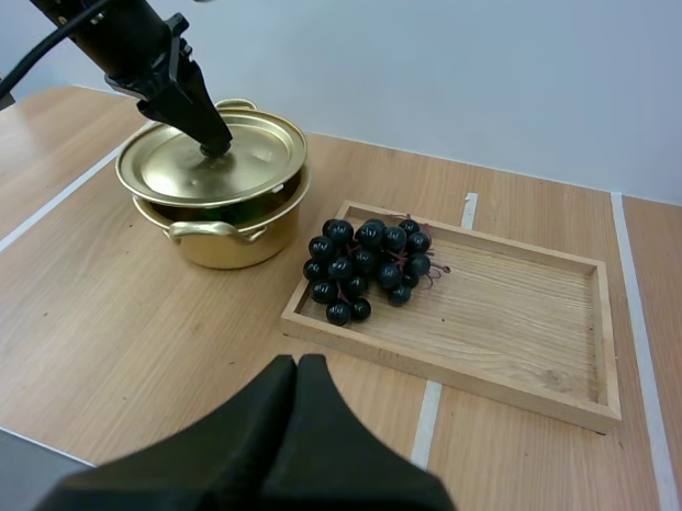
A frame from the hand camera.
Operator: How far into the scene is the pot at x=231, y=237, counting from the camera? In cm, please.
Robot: about 34.0 centimetres
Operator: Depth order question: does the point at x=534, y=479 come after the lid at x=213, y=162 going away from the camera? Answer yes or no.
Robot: no
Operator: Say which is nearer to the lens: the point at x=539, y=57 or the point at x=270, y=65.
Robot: the point at x=539, y=57
